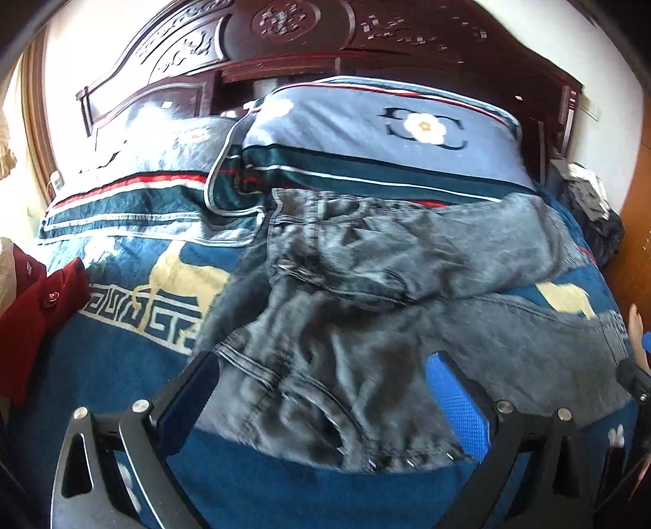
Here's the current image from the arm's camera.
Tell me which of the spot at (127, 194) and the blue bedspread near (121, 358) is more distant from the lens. the spot at (127, 194)
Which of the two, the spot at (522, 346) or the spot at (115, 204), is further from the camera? the spot at (115, 204)
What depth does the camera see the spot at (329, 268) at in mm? 281 mm
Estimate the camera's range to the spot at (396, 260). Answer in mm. 271 mm
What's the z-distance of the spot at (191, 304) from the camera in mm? 262 mm
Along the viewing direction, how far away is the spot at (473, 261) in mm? 304 mm
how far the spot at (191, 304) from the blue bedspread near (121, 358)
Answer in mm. 109 mm
